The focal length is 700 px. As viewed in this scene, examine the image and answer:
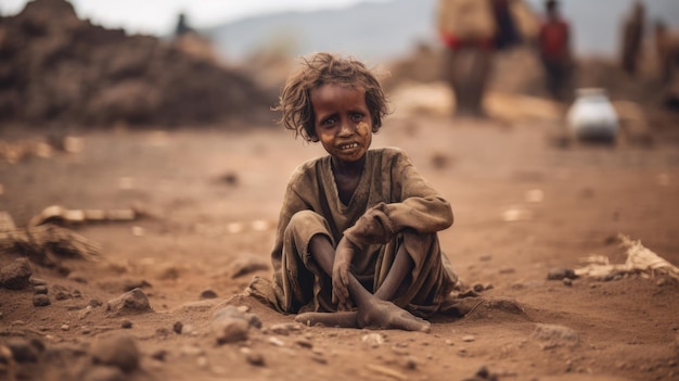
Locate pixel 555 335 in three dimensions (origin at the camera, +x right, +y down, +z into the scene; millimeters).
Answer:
(831, 558, 2705)

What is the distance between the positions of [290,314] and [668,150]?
8.97 meters

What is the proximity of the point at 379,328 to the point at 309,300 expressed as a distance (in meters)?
0.52

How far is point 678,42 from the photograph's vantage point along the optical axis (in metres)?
19.5

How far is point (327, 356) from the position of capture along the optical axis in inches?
95.4

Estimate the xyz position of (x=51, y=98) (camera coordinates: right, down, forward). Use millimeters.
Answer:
(-5798, -1856, 14180)

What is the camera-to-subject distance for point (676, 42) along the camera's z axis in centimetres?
1950

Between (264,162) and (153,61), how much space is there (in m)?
5.82

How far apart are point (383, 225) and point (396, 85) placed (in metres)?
20.1

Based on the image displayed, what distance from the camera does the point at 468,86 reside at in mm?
15180

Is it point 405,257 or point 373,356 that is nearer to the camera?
point 373,356

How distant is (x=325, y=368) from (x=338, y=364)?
74mm

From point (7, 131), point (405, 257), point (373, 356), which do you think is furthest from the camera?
point (7, 131)

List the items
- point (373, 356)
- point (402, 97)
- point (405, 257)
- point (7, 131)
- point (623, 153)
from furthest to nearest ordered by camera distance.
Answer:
point (402, 97), point (7, 131), point (623, 153), point (405, 257), point (373, 356)

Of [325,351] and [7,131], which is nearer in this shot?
[325,351]

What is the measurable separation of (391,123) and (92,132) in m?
5.87

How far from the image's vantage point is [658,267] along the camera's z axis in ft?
12.7

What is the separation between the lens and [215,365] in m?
2.22

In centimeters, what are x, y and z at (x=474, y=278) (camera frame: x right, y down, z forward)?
(82, 53, 428)

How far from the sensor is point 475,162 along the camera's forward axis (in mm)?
10148

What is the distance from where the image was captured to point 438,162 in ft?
31.7

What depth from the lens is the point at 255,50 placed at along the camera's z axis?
37.6 metres

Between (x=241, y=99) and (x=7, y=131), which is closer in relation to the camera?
(x=7, y=131)
